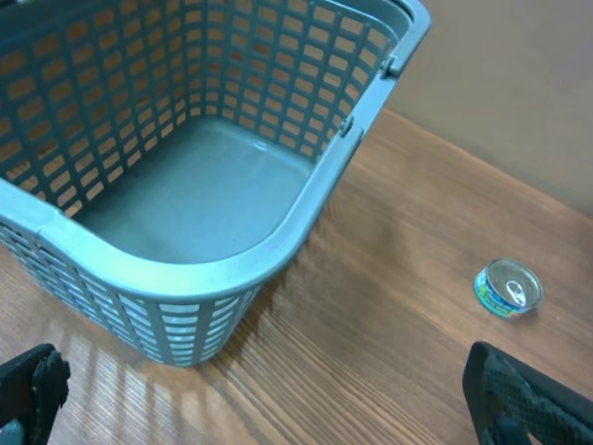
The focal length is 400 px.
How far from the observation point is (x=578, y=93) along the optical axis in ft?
2.093

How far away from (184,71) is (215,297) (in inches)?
17.93

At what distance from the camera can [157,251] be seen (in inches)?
18.26

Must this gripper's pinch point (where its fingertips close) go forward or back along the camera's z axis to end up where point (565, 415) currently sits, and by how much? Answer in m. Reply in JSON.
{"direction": "back", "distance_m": 0.028}

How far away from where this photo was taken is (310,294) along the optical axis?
507mm

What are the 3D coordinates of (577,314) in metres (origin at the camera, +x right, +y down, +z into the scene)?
(0.386, 0.127, 0.579)

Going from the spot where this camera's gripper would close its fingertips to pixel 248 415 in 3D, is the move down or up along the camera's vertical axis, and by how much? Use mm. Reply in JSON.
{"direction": "down", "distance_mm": 163}

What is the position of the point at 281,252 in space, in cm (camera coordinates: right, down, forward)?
(-0.8, 1.5, 19.3)

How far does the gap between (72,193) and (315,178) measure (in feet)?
1.131

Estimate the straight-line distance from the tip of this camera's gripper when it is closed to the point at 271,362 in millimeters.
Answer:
369

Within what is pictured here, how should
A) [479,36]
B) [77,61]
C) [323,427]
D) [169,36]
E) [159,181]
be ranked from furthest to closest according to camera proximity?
[479,36] → [159,181] → [169,36] → [323,427] → [77,61]

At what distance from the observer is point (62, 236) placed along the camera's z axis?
169mm

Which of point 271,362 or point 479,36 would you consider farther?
point 479,36

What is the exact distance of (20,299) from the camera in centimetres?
42.2

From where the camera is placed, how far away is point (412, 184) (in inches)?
26.64

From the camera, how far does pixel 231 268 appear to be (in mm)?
181

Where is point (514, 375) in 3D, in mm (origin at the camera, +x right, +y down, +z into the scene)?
(41, 29, 79)

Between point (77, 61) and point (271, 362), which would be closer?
point (77, 61)

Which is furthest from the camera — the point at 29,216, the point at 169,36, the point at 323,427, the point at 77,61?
the point at 169,36

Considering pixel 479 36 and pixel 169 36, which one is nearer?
pixel 169 36

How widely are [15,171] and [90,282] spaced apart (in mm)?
181

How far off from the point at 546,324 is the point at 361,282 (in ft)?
0.838

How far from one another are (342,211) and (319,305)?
0.165 metres

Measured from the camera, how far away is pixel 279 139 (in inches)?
23.82

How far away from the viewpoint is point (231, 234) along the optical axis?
0.507 m

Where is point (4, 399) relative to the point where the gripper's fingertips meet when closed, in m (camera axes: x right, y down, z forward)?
(-0.047, 0.000, -0.024)

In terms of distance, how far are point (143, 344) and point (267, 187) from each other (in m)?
0.296
